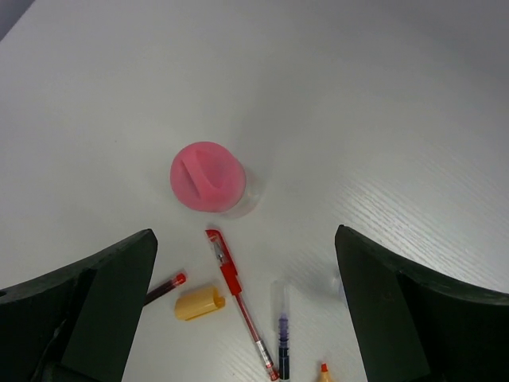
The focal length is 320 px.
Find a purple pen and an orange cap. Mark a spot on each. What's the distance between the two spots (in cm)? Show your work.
Purple pen: pixel (284, 335), depth: about 28.3 cm
Orange cap: pixel (200, 302), depth: about 28.2 cm
Offset across the image: about 8.2 cm
Depth offset = 28.3 - 28.2 = 0.1 cm
Distance = sqrt(offset across the image^2 + depth offset^2) = sqrt(8.2^2 + 0.1^2) = 8.2 cm
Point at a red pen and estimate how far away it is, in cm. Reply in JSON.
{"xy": [239, 290], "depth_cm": 29.0}
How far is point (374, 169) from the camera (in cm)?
29.4
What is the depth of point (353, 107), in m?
0.301
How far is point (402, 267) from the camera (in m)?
0.093
